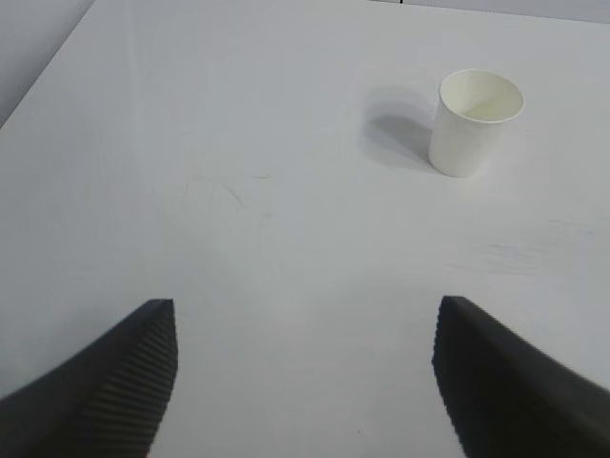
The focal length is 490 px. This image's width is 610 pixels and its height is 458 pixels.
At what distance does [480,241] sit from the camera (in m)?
0.43

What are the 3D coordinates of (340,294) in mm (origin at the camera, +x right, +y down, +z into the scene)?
(24, 64, 401)

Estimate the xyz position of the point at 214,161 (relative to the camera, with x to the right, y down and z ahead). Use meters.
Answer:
(-0.094, -0.053, 0.482)

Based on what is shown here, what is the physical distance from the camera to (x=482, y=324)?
0.337 ft

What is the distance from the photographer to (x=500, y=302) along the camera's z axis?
40.0 centimetres

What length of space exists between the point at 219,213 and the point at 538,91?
1.249ft

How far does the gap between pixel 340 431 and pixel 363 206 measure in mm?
196

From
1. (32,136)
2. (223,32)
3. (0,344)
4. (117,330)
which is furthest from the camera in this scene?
(223,32)

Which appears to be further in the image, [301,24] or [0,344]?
[301,24]

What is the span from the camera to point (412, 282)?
409 millimetres

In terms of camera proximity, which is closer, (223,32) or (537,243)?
(537,243)

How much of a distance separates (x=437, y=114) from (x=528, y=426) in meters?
0.40

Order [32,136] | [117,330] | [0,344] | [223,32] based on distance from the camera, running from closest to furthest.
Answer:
[117,330] < [0,344] < [32,136] < [223,32]

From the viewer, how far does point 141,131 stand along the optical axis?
0.50 meters

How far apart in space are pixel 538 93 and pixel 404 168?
19.8 centimetres

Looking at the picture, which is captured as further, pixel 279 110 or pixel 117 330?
pixel 279 110

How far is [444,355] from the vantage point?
11.7cm

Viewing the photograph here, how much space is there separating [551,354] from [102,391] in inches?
14.59

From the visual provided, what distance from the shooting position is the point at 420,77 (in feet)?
1.85

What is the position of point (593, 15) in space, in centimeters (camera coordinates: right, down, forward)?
(36.4, -25.8, 64.0)

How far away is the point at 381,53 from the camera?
0.59m

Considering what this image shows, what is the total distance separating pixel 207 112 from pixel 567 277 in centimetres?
37.8

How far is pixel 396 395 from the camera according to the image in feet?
1.16
